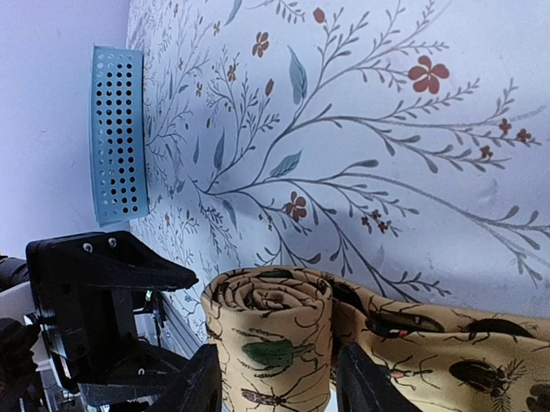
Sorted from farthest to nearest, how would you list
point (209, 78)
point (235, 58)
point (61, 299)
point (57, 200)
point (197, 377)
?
point (57, 200)
point (209, 78)
point (235, 58)
point (61, 299)
point (197, 377)

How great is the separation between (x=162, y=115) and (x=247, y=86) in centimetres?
19.3

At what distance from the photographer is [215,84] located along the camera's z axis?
205 mm

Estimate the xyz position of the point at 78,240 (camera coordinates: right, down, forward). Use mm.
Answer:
(-116, 21, 149)

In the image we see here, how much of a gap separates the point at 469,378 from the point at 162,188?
352 millimetres

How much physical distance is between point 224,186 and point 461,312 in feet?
0.554

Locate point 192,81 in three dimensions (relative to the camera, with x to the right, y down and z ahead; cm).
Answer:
(-7.3, -11.0, 23.9)

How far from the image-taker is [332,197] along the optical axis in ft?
0.418

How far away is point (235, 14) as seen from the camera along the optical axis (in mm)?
172

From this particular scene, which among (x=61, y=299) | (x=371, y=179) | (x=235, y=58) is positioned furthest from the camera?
(x=235, y=58)

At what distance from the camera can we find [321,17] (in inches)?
4.52

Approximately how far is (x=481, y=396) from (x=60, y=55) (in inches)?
33.42

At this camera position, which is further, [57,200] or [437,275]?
[57,200]

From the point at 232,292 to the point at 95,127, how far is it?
37.7 cm

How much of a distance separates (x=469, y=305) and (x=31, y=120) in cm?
79.6

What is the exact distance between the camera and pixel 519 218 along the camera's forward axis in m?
0.066

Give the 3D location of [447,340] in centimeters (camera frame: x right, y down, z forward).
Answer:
(5.7, 4.4, 7.9)

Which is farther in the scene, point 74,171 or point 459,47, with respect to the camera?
point 74,171

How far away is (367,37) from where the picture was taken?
0.325 feet

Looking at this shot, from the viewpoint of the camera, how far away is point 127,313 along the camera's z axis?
0.585 ft

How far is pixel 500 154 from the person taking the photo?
0.225 ft

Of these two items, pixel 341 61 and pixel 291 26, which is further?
pixel 291 26

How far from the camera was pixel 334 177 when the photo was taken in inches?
4.92
